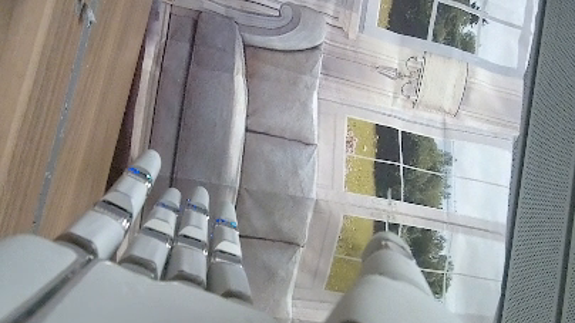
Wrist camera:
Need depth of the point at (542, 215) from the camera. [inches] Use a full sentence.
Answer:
The range from the camera to the point at (542, 215) is 53.4 inches.
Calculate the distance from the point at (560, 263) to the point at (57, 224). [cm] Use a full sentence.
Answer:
The straight-line distance between the point at (560, 263) and the point at (57, 224) is 156.7 centimetres.
